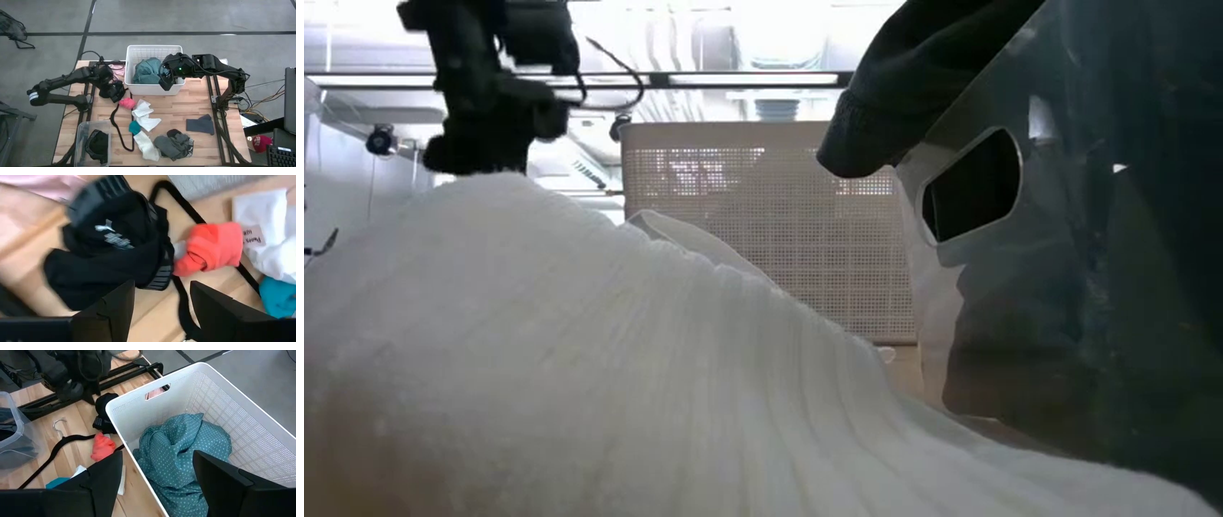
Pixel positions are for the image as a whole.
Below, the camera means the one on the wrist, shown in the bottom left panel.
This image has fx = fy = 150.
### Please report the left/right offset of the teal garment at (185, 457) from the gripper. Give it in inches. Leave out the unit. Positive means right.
2.5

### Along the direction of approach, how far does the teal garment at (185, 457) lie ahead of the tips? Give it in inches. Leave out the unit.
6.4

